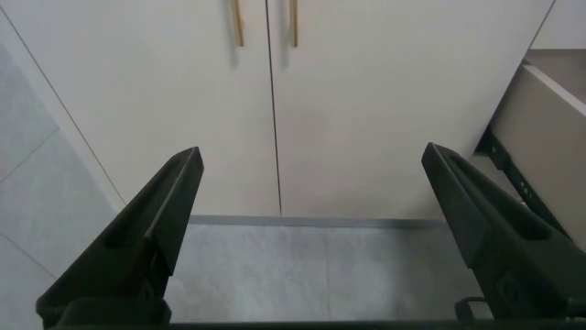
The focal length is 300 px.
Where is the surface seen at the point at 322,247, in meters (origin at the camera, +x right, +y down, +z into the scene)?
(0.083, 0.204, 0.773)

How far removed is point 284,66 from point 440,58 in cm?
23.9

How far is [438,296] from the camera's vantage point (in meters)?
0.682

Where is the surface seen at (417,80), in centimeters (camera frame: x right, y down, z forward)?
(20.5, -14.0, 48.0)

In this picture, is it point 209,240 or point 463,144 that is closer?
point 463,144

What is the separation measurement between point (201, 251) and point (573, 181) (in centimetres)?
73.2

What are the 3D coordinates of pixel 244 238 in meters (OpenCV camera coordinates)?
(-0.120, 0.187, 0.790)

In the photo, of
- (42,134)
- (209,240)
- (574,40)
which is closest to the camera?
(574,40)

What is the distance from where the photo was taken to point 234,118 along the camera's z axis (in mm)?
537

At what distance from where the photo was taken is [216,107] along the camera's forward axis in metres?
0.521

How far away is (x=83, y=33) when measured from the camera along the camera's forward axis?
437 millimetres

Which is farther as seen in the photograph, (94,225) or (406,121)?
(94,225)

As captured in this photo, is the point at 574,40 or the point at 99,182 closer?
the point at 574,40

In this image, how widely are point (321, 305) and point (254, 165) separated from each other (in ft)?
1.147

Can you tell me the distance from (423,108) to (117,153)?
22.89 inches

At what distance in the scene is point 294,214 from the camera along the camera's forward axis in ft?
2.376

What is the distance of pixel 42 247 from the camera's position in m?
0.534

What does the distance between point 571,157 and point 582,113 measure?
58 millimetres

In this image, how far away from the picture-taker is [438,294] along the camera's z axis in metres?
0.684

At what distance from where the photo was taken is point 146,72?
477 mm

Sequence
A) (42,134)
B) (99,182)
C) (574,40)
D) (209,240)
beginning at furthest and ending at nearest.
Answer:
1. (209,240)
2. (99,182)
3. (42,134)
4. (574,40)

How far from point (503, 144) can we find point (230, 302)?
63.6 centimetres

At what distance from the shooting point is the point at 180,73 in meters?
0.478
